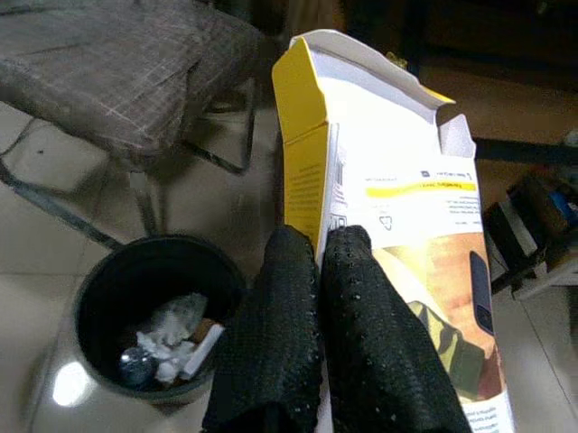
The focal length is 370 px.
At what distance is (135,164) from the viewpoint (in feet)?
1.689

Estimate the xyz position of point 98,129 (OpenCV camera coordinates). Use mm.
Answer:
(-253, -111, 495)

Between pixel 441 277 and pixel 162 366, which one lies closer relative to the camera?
pixel 441 277

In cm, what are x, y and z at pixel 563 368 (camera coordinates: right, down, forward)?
(63.1, 35.9, 83.5)

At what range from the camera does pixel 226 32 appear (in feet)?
2.137

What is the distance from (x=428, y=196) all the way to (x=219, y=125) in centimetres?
101.0

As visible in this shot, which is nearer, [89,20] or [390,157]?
[390,157]

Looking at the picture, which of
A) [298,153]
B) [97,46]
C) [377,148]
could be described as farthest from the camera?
[97,46]

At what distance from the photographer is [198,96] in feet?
1.877

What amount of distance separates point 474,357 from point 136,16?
2.406ft

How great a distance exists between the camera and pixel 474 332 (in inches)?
5.02

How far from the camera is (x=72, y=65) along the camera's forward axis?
0.536 metres

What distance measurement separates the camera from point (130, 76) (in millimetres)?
540

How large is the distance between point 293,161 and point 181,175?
2.955 ft

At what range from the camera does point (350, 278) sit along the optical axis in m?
0.071

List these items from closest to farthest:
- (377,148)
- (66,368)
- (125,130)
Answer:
(377,148)
(125,130)
(66,368)

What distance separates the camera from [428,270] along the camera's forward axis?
0.413ft

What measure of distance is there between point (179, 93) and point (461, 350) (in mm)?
528

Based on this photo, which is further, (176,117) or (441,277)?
(176,117)

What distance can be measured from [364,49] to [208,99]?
49.7 centimetres

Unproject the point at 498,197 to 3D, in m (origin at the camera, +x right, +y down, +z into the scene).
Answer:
(0.465, -0.032, 0.800)

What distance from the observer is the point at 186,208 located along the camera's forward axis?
35.77 inches

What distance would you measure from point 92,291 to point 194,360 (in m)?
0.195
